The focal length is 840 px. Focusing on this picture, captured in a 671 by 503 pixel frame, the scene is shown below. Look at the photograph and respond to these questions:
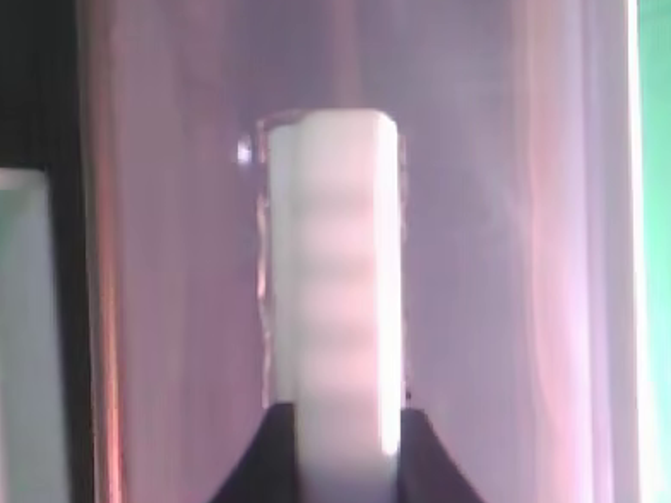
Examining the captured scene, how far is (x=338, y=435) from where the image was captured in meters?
0.101

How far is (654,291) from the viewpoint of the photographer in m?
0.381

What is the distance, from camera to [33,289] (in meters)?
0.202

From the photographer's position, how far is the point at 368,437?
101 millimetres

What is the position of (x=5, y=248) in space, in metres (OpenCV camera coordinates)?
(-0.078, -0.001, 0.201)

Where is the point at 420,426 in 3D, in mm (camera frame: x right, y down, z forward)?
(11, 22, 108)

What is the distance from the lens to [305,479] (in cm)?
9.9

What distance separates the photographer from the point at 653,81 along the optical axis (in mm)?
373

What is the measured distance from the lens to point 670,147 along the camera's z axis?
1.231 ft

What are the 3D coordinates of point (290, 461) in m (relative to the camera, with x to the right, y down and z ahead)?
(-0.005, 0.024, 0.098)

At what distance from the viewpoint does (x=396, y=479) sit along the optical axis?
97 mm

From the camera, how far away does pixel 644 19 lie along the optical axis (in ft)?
1.219
